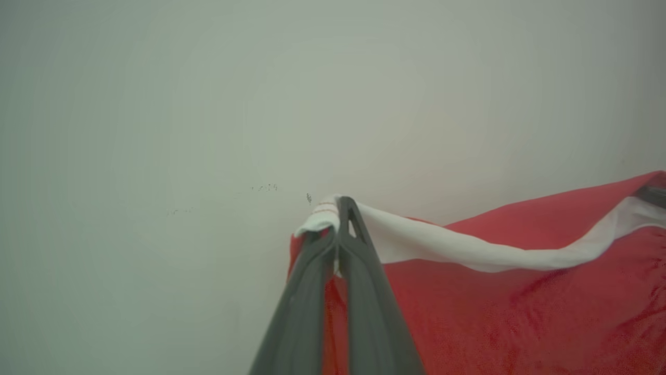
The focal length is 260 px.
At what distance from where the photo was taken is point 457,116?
36.1 cm

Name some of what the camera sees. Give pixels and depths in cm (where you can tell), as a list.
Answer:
- pale plain wall (156,104): 17.1 cm
- white band (490,258)

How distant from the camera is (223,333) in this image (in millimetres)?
241

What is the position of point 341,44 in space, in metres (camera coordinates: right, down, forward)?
(0.007, -0.138, 0.223)

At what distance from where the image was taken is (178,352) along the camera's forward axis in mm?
230

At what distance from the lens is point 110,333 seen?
20.3cm

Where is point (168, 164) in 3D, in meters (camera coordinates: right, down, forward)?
(-0.122, -0.025, 0.184)

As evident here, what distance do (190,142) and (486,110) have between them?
0.409 m

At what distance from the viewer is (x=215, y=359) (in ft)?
0.809

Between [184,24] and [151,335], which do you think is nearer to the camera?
[184,24]

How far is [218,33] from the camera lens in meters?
0.172

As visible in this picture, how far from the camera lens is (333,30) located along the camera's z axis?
222mm

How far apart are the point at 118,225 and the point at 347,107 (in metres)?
0.206

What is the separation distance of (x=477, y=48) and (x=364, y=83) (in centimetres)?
22.5

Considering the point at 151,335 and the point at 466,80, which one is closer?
the point at 151,335

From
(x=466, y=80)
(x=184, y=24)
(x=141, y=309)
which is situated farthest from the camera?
(x=466, y=80)

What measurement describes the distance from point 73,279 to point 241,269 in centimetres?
12.6

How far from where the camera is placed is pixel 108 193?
17.5 cm
